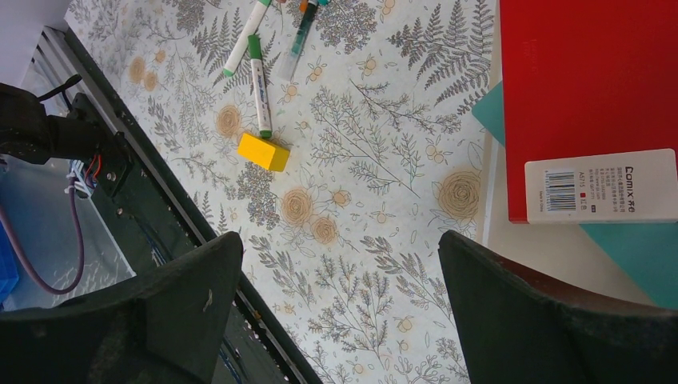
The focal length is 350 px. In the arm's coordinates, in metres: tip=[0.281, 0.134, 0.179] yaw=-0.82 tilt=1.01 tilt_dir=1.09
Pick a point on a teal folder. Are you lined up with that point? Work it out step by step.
Teal folder: at (639, 244)
Spot straight below the gripper: (436, 225)
Error right in the picture ~ 0.135 m
Error up in the picture ~ -0.010 m
Picture right, in the arm's axes = (cos(yaw), sin(yaw)) = (cos(-0.82), sin(-0.82)) = (0.682, -0.731)
Picture up, in the arm's axes = (-sin(yaw), cos(yaw)) = (0.731, 0.682)
Move = error right * picture right + error up * picture up = 0.135 * (0.682, -0.731) + (-0.010) * (0.731, 0.682) = (0.085, -0.106) m
Goal = tip + move = (0.281, 0.134) + (0.085, -0.106) = (0.366, 0.028) m
Length of the move = sqrt(0.085**2 + (-0.106)**2) = 0.136 m
Lined up (within 0.02 m)? 0.136 >= 0.02, so no
